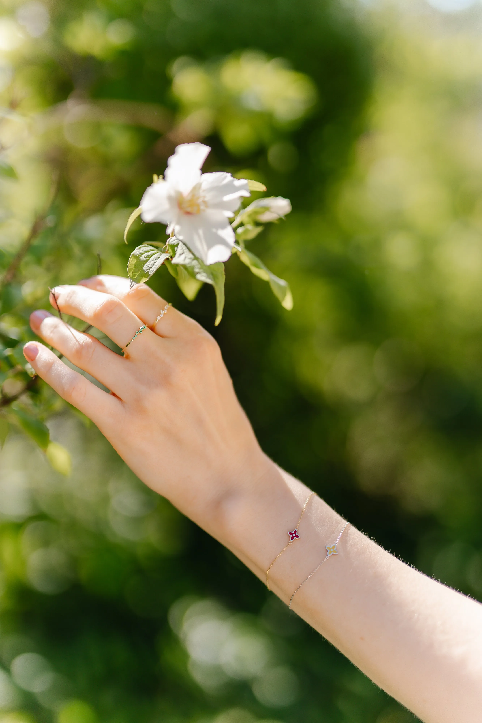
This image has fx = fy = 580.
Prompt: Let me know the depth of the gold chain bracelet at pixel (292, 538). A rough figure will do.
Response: Somewhere near 30 cm.

